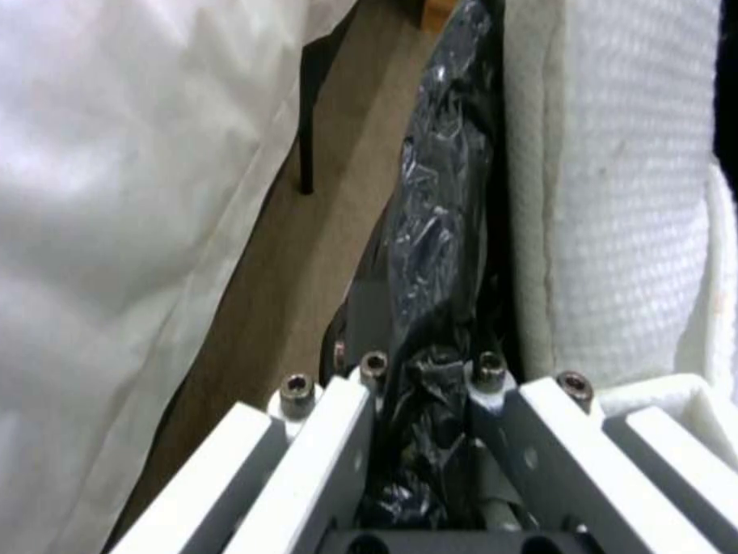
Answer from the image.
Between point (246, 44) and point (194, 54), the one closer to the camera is point (194, 54).
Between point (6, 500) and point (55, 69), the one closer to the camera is point (55, 69).
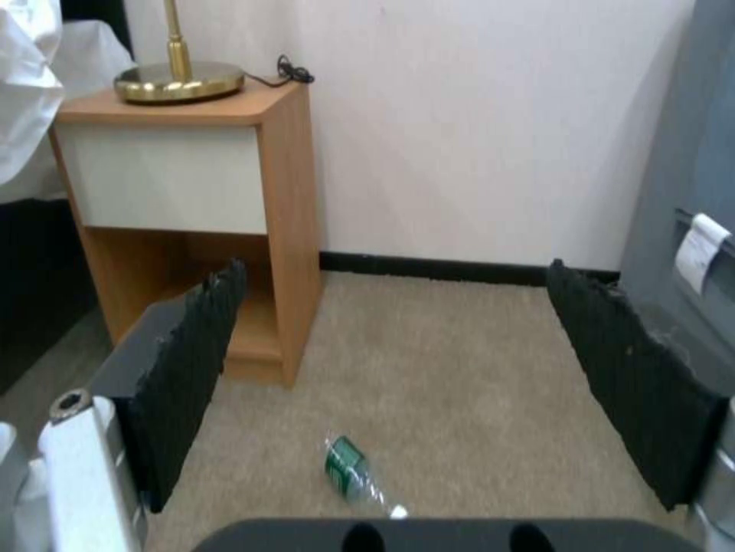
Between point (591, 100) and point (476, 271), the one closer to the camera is point (591, 100).
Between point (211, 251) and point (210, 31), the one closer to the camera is point (210, 31).
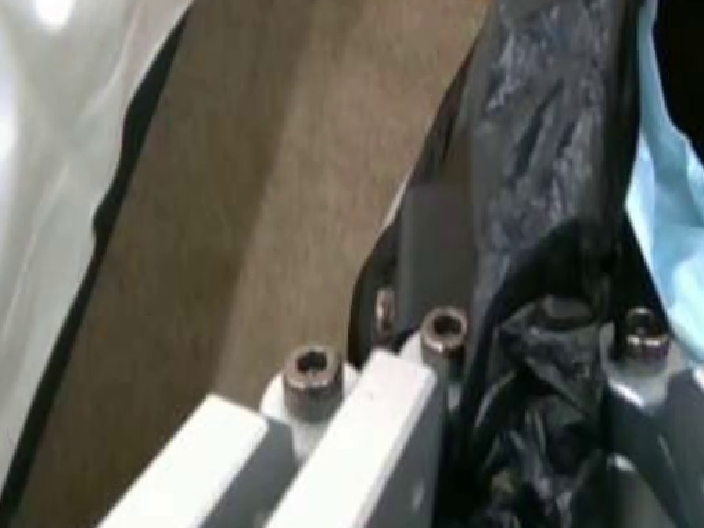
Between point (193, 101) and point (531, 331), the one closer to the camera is point (531, 331).
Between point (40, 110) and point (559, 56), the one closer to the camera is point (559, 56).
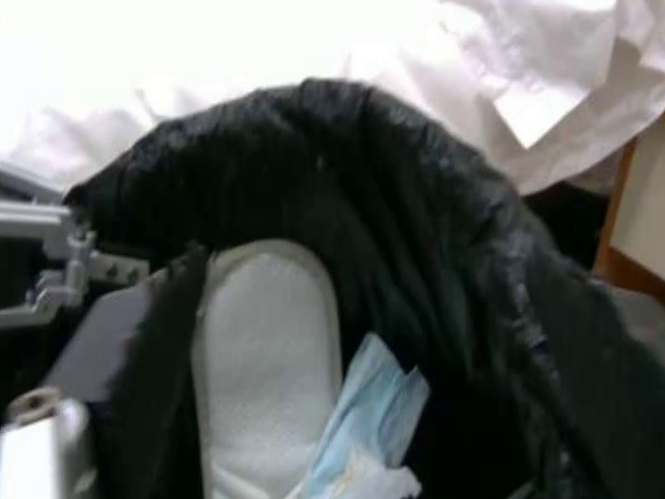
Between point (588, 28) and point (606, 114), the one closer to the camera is point (588, 28).
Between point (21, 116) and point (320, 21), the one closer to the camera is point (21, 116).
